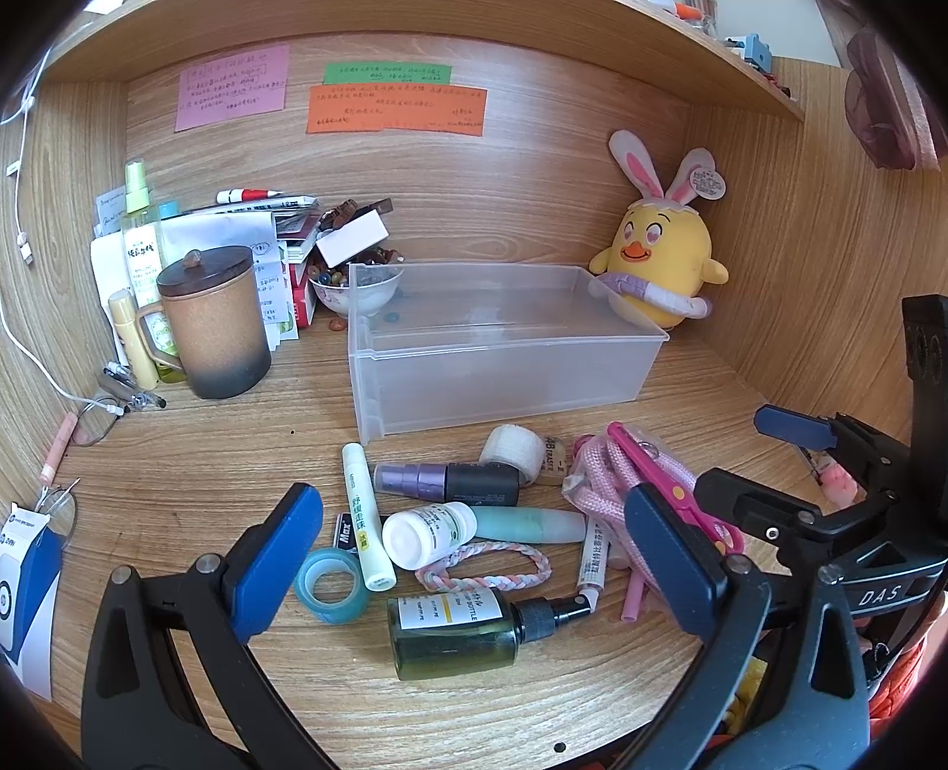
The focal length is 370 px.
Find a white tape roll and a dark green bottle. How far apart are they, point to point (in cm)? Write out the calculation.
White tape roll: at (511, 445), depth ≈ 21.5 cm
Dark green bottle: at (442, 635), depth ≈ 11.9 cm
Difference in the image plane ≈ 7.2 cm
Depth difference = 21.5 − 11.9 = 9.6 cm
Distance = √(difference in the image plane² + depth difference²) = √(7.2² + 9.6²) = 12.0 cm
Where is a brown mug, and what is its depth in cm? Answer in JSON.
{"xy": [208, 300], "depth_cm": 21.3}
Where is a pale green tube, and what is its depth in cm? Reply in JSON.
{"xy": [518, 525], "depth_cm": 19.8}
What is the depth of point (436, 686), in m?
0.128
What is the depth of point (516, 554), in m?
0.195
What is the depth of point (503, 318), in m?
0.406
